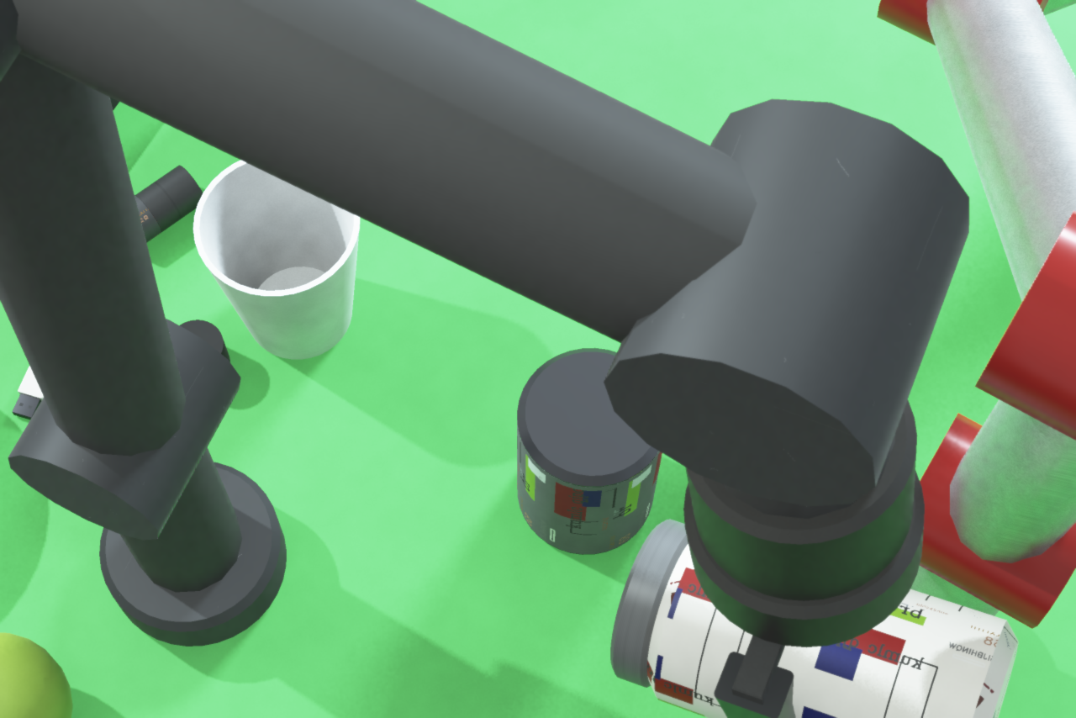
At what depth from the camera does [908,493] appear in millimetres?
511

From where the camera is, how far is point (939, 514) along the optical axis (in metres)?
0.722

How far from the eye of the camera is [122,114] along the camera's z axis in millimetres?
1062

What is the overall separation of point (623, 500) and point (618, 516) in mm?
22

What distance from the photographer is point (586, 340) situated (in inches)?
39.43

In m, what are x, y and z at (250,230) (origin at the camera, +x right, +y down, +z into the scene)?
(-0.158, -0.070, 0.971)

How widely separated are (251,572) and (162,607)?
0.048m

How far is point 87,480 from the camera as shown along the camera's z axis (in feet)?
2.371

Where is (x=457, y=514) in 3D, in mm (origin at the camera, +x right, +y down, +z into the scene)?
(-43, 84, 957)

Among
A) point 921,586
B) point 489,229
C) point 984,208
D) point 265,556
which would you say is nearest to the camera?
point 489,229

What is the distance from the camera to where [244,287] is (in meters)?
0.897

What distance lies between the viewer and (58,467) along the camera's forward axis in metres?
0.724

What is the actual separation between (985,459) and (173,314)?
1.694 ft

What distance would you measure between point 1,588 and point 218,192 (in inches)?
9.41

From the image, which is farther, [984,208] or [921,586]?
[984,208]

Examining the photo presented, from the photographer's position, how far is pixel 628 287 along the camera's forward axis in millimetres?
426
